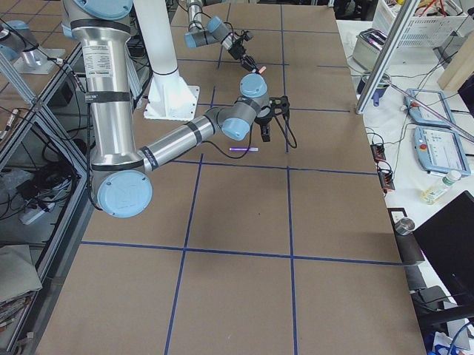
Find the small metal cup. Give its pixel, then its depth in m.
(404, 226), 1.086 m
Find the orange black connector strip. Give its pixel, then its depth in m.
(386, 177), 1.280 m
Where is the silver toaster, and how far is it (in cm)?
(369, 43), 175.1 cm
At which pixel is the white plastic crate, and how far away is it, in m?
(431, 21), 1.830 m
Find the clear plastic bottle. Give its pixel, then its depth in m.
(431, 194), 1.208 m
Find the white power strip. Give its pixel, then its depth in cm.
(26, 218), 186.8 cm
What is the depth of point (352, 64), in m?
1.868
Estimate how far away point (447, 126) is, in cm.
150.3
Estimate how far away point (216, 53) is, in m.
1.768
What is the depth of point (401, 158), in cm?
140.2
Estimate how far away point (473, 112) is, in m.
1.669
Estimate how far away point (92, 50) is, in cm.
55.7
